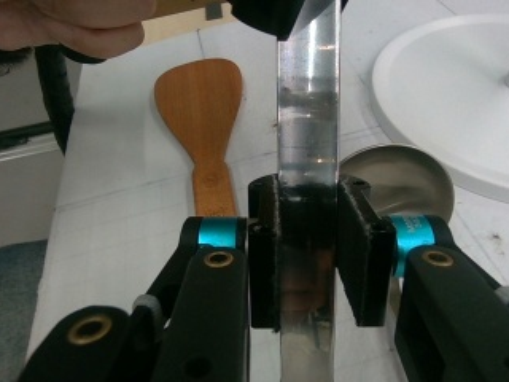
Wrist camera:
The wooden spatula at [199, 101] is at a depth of 28.1 centimetres.
